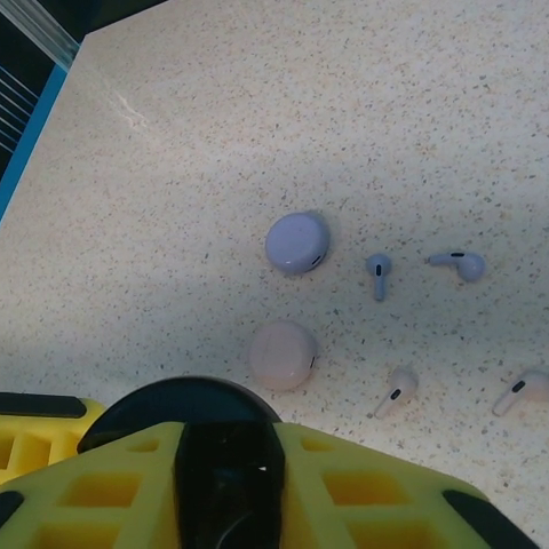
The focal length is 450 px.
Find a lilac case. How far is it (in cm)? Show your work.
Location: (297, 243)
Edge pixels: (264, 249), (330, 238)
Apparent size = √((330 − 264)² + (249 − 238)²) = 67 px
Real size ≈ 5.1 cm
Distance = focal length × real size ÷ apparent size = 450 × 5.1 ÷ 67 = 34.3 cm
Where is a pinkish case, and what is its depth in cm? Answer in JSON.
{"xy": [284, 356], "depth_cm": 30.6}
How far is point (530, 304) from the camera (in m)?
0.258
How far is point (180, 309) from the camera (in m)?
0.398
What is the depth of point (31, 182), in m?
0.645
